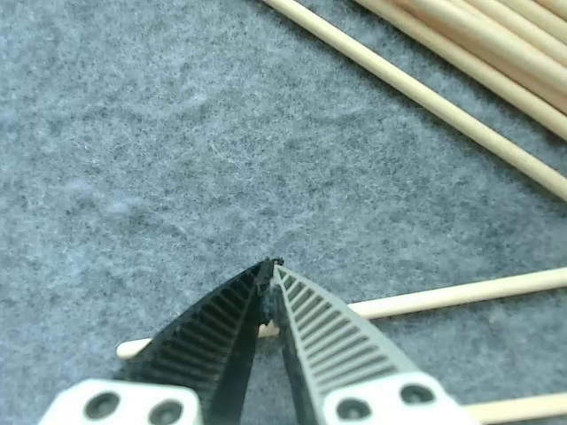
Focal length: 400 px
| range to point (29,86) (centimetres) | 15 |
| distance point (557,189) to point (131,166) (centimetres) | 14 |
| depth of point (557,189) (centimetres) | 12 |
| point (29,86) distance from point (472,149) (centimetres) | 16 |
